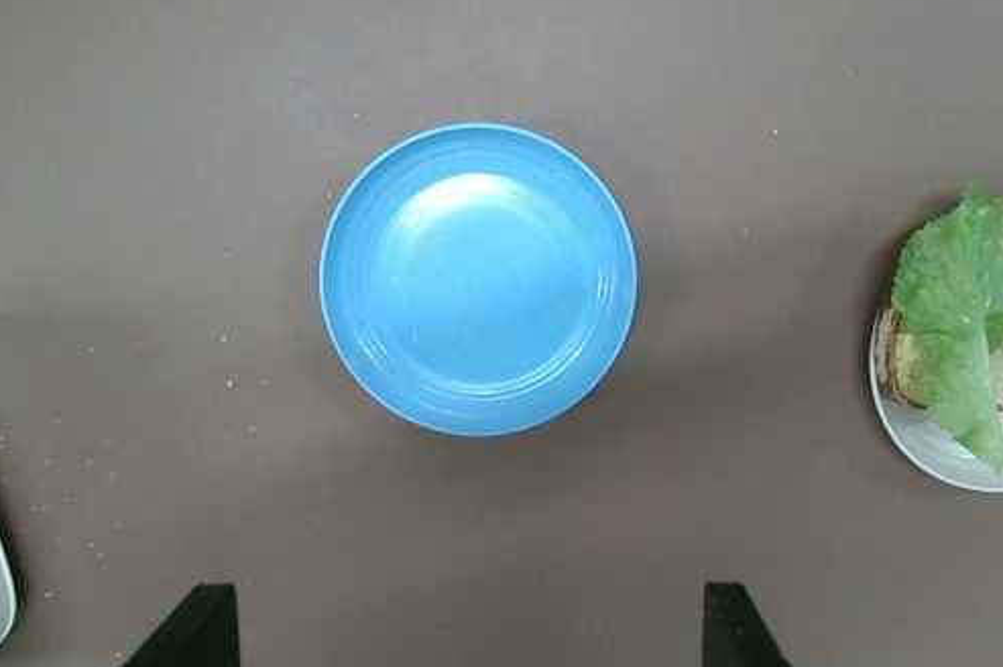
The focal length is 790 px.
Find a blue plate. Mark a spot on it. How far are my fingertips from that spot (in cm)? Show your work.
Where the fingertips would meet: at (473, 599), depth ≈ 16.4 cm
Blue plate: at (481, 275), depth ≈ 51.1 cm
Forward = object depth - fingertip depth = 51.1 - 16.4 = 34.7 cm
Right of the fingertips ≈ -1.7 cm
Down from the fingertips ≈ -7.9 cm
Straight-line distance = sqrt(forward^2 + right^2 + down^2) = sqrt(34.7^2 + (-1.7)^2 + (-7.9)^2) = 35.6 cm
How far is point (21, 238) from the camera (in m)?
0.499
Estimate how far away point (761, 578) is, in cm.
55.9
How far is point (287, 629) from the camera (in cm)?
55.0
